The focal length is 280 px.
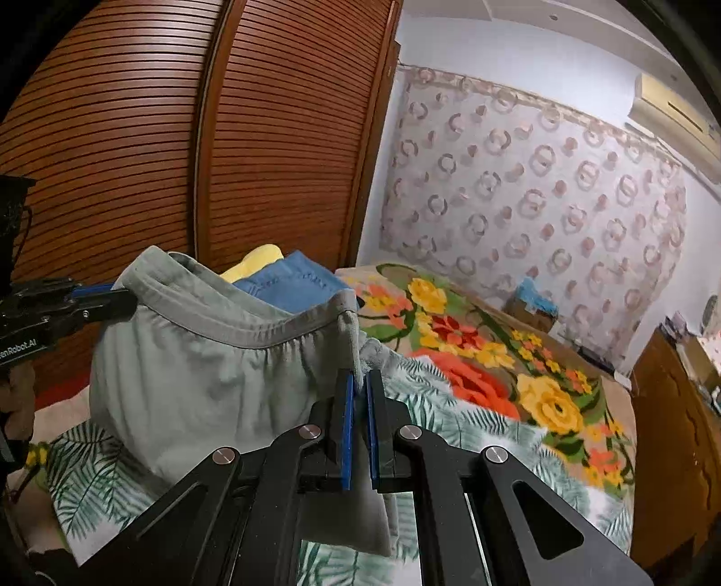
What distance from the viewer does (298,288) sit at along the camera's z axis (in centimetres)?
35.4

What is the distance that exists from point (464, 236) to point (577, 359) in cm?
120.1

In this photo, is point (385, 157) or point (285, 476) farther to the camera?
point (385, 157)

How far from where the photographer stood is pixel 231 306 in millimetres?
184

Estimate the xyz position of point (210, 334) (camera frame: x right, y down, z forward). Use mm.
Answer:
(-95, 16, 168)

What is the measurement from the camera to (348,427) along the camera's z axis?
0.286ft

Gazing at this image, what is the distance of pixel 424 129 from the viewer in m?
1.79

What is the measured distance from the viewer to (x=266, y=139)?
72.8 centimetres

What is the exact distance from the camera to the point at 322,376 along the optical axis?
0.492ft

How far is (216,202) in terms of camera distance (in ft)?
2.31

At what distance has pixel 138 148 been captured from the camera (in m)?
0.45

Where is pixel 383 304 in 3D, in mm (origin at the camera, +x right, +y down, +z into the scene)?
(104, -24, 1075)

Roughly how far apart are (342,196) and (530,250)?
4.459 ft

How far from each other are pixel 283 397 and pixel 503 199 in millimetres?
2022

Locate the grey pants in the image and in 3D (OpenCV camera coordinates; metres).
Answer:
[203,374], at (-0.096, 0.040, 0.157)

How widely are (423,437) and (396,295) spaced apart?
3.603 ft

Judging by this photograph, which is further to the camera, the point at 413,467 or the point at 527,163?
the point at 527,163

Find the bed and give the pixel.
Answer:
(495, 406)

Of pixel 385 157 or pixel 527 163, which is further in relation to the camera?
pixel 385 157
